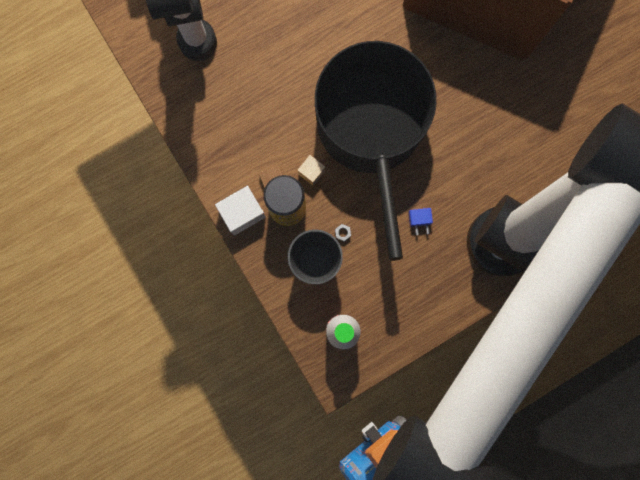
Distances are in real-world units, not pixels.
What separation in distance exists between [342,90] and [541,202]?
0.458 m

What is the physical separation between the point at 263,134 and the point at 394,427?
0.555 metres

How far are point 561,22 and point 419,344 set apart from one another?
647mm

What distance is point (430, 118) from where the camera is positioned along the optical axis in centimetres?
105.5

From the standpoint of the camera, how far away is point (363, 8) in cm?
117.8

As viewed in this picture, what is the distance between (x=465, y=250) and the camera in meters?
1.124

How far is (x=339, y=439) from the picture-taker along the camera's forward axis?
1.668 m

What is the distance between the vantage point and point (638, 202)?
25.69 inches

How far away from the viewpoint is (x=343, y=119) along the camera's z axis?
3.769 ft

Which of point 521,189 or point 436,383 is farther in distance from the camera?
point 436,383

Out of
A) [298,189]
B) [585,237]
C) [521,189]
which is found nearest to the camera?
[585,237]

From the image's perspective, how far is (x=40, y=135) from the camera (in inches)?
69.62

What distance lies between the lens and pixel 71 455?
1665 millimetres

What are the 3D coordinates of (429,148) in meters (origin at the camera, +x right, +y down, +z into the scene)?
(0.197, -0.165, 1.146)

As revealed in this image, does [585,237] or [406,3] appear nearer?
[585,237]

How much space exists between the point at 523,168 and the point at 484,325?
2.199 ft

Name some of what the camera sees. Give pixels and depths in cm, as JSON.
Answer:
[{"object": "box", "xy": [240, 210], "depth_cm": 108.3}, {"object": "can", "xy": [285, 200], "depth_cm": 101.1}]

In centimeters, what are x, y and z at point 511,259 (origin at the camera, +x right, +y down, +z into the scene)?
(30.3, 3.1, 100.8)
